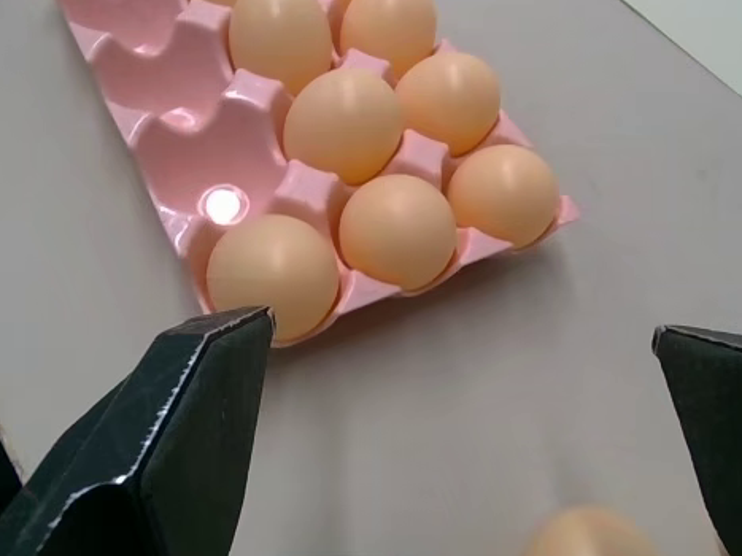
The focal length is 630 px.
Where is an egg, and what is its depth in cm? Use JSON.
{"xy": [275, 264], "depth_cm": 17.7}
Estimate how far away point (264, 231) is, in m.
0.18
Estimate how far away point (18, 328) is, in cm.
19.3
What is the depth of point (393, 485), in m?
0.18
